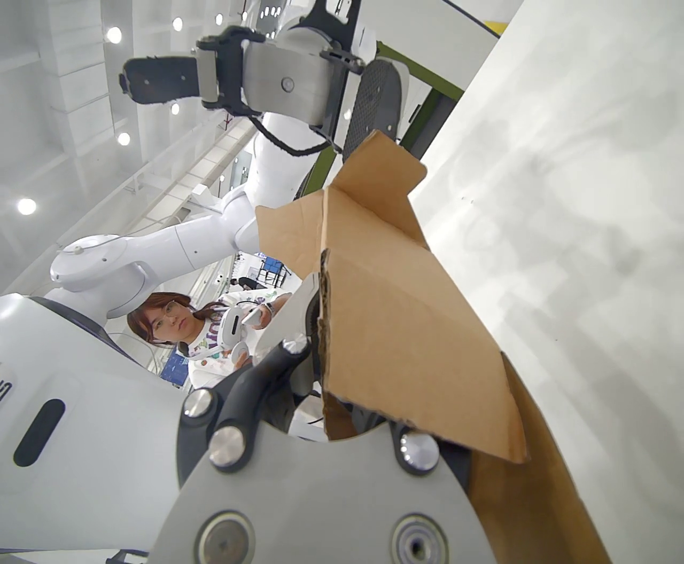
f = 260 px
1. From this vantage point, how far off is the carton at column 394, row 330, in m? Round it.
~0.07 m.
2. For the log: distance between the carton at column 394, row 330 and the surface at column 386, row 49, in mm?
~745 mm.
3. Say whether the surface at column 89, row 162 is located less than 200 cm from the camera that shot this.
No.
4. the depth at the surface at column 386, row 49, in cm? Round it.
~59 cm.
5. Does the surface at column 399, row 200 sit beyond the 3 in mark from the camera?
Yes.
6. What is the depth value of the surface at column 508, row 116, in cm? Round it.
~29 cm.
